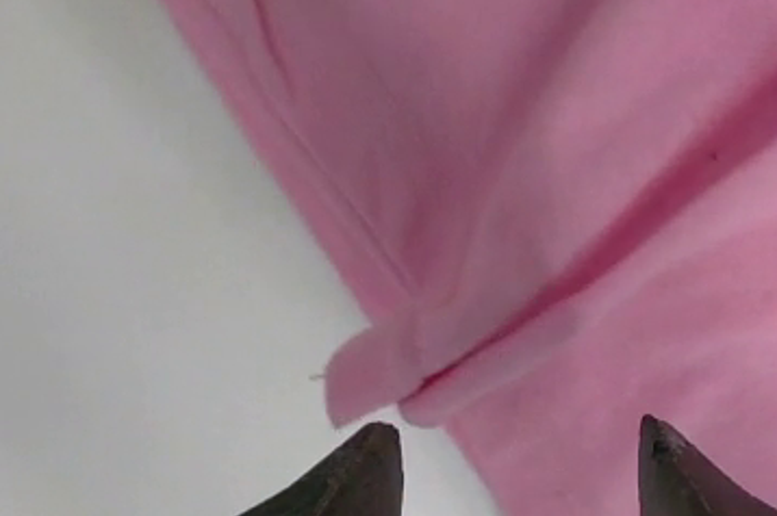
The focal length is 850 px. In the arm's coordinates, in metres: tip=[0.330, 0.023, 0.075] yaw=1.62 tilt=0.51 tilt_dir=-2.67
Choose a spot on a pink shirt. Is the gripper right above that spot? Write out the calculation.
Pink shirt: at (717, 204)
Spot straight below the gripper: (570, 323)
Error right in the image ≈ 0.030 m
Error up in the image ≈ 0.030 m
Image right, in the arm's axes = (cos(yaw), sin(yaw)) = (cos(1.62), sin(1.62)) = (-0.049, 0.999)
Image up, in the arm's axes = (-sin(yaw), cos(yaw)) = (-0.999, -0.049)
Move = error right × image right + error up × image up = 0.030 × (-0.049, 0.999) + 0.030 × (-0.999, -0.049) = (-0.031, 0.029) m
New position = tip + move = (0.330, 0.023) + (-0.031, 0.029) = (0.299, 0.052) m
Length of the move = √((-0.031)² + 0.029²) = 0.042 m
Lined up (within 0.02 m)? 0.042 ≥ 0.02, so no
